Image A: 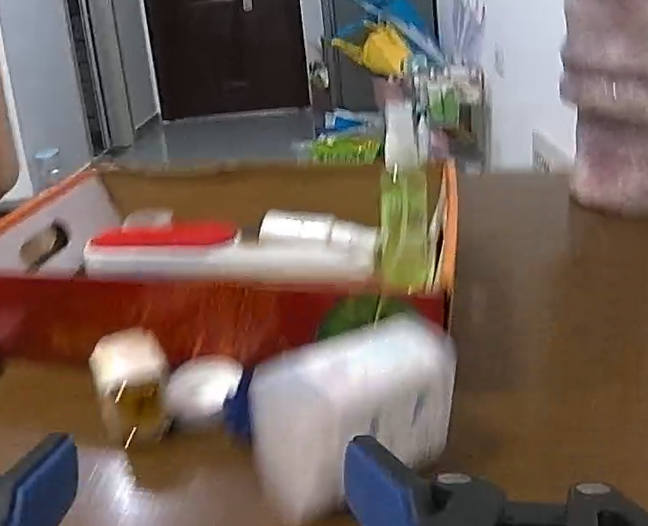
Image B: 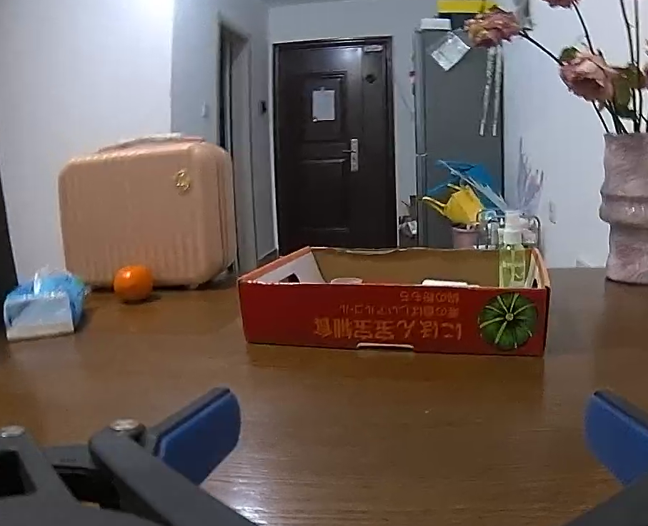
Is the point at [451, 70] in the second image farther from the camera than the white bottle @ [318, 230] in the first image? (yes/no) Yes.
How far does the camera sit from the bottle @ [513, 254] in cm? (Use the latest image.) 60.2 cm.
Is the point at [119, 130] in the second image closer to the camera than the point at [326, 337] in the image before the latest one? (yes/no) No.
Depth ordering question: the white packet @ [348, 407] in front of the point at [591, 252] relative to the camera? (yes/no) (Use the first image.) Yes.
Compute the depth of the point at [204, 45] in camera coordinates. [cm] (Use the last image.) 344.2 cm.
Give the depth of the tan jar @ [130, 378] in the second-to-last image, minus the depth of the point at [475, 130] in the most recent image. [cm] -286.9 cm.
